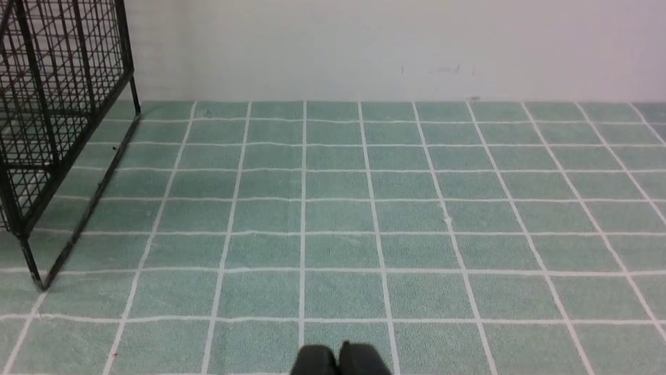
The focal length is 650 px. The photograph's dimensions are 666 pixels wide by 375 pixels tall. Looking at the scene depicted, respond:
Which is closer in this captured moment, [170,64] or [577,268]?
[577,268]

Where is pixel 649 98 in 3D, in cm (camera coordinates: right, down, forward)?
(28.3, -7.9, 59.7)

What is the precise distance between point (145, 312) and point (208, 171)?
15.2cm

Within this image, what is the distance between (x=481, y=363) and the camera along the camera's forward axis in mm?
328

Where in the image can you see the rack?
(59, 64)

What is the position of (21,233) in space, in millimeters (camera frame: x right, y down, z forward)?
(-165, 25, 342)

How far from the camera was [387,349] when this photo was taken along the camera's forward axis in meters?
0.334

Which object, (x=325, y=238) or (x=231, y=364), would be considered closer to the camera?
(x=231, y=364)

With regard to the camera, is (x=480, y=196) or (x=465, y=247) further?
(x=480, y=196)

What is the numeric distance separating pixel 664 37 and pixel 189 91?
1.341 feet

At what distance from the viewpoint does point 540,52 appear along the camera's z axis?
0.570 m

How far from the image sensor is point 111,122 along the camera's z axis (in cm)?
54.2

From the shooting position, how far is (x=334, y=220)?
43.1 centimetres

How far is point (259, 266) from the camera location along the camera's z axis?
1.277 feet

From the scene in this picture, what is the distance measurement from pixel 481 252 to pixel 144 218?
219mm

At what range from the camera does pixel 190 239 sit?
410 mm

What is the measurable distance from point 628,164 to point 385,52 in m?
0.213

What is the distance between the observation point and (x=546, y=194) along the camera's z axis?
46.5 cm
